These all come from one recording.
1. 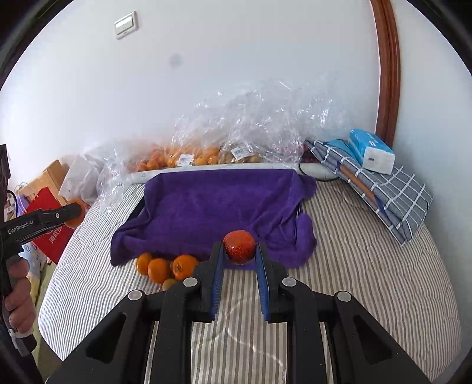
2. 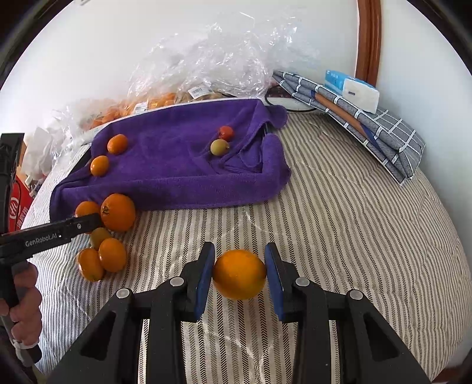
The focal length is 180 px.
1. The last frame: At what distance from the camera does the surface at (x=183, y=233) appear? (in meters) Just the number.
0.170
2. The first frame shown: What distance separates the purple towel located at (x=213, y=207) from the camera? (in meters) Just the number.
0.354
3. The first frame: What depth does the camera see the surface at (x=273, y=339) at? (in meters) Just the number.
0.173
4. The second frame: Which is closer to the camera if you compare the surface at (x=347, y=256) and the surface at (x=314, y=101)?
surface at (x=347, y=256)
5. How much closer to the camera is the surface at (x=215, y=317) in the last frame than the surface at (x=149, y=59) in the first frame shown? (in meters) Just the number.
0.255
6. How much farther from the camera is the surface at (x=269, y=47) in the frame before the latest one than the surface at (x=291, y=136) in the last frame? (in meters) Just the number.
0.087
